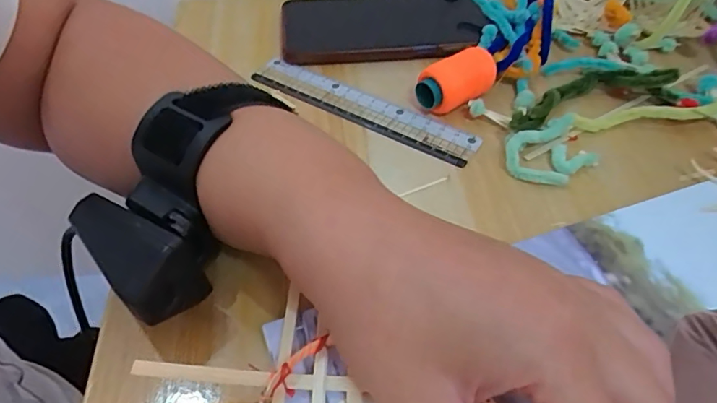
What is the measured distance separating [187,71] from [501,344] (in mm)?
191

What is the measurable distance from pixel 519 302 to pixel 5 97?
0.254 metres

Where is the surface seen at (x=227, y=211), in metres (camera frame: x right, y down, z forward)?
(-0.050, 0.004, 0.192)

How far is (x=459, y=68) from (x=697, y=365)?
19.8cm

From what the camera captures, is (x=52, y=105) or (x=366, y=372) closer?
(x=366, y=372)

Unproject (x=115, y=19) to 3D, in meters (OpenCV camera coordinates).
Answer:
(-0.125, -0.093, 0.257)

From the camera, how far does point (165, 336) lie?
21.7 cm

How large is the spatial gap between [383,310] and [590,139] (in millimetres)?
214

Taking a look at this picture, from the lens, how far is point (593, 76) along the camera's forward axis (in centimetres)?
33.5

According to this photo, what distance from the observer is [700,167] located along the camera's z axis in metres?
0.284

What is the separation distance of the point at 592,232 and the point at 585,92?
0.415 ft

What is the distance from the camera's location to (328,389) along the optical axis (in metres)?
0.194

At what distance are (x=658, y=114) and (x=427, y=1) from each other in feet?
0.642

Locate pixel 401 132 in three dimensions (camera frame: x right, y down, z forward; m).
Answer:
(0.026, -0.042, 0.307)

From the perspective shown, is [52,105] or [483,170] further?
[483,170]

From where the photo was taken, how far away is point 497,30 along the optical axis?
1.154 ft

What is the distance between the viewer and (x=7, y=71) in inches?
9.15

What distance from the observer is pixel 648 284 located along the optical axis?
22.8 cm

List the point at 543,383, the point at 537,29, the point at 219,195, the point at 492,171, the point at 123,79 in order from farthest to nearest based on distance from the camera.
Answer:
the point at 537,29 > the point at 492,171 > the point at 123,79 > the point at 219,195 > the point at 543,383

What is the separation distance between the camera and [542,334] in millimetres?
135

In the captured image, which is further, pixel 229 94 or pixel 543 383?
pixel 229 94

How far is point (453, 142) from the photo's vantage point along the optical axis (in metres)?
0.300

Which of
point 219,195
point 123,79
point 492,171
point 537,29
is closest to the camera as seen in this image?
point 219,195
